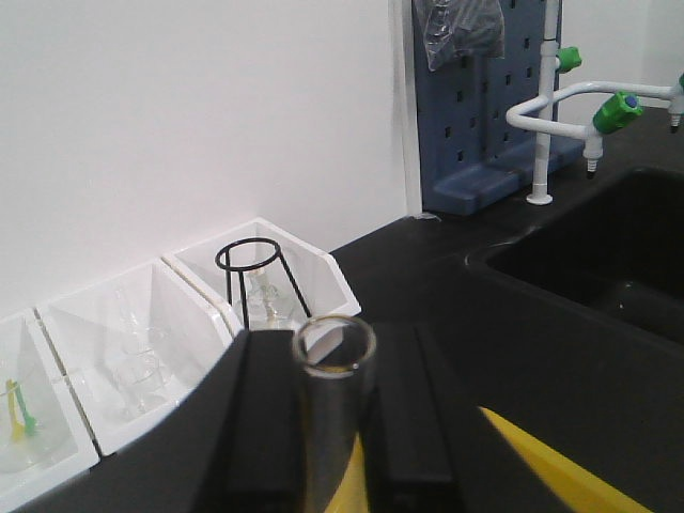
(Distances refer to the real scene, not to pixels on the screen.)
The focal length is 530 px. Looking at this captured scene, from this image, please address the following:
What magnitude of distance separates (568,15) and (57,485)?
120.7 centimetres

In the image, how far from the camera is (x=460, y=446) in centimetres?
7.7

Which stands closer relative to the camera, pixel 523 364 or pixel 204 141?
pixel 523 364

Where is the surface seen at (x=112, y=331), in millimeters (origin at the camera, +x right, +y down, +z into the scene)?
(-280, 127, 692)

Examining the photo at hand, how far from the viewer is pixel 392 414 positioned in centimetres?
8.7

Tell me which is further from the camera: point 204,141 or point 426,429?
point 204,141

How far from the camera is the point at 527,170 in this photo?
39.27 inches

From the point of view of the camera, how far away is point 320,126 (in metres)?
0.821

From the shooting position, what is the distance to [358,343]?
0.107 meters

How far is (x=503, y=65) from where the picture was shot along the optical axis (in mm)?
1001

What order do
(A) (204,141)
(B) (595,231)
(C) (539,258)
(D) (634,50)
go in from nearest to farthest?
(A) (204,141)
(C) (539,258)
(B) (595,231)
(D) (634,50)

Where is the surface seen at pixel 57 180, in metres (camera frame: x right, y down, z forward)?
(-0.312, -0.064, 0.614)

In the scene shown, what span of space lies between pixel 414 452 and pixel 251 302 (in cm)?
60.5

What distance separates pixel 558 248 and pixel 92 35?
2.616 feet

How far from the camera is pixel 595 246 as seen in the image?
102.8 cm

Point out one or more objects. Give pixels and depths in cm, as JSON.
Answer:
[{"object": "sink", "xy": [599, 257], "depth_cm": 105.0}, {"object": "white faucet", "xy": [545, 107], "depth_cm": 88.9}]

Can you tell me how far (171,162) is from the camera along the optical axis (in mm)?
691

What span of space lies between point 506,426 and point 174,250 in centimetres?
47.3
